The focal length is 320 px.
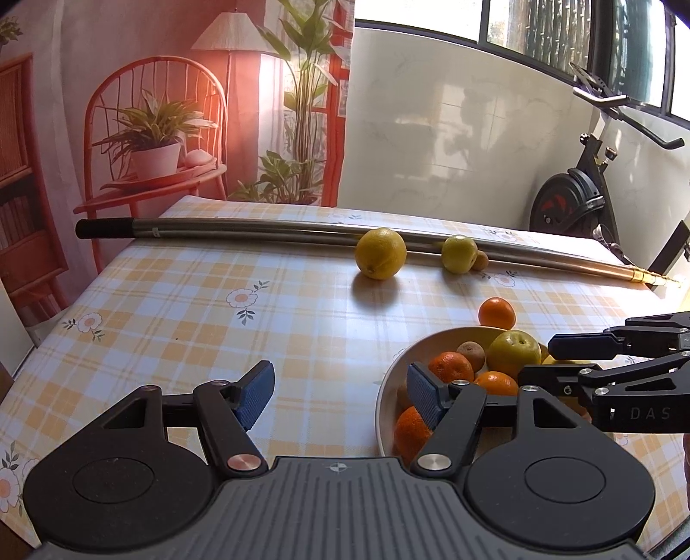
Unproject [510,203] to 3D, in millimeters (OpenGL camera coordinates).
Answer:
(889, 455, -1466)

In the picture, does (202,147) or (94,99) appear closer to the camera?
(94,99)

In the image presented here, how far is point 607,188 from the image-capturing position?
876 mm

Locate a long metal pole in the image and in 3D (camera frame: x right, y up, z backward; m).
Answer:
(259, 231), at (-0.102, 0.077, -0.400)

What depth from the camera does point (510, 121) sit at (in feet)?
4.042

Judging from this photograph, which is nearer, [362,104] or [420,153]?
[362,104]

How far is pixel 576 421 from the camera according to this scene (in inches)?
2.49

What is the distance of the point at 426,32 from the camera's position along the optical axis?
1.097m

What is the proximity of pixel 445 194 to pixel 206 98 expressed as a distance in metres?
1.168

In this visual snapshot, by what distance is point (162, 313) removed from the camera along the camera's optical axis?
282 millimetres

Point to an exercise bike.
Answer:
[569, 202]

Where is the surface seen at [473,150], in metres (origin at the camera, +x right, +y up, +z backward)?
(0.638, 0.672, -1.338)

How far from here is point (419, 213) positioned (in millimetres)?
1535

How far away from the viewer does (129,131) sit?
1.997 feet

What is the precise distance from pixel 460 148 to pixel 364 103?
1.625 feet

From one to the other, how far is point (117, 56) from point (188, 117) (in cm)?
28.1

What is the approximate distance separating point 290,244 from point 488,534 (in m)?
0.397

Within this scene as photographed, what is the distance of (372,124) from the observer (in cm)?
128.1
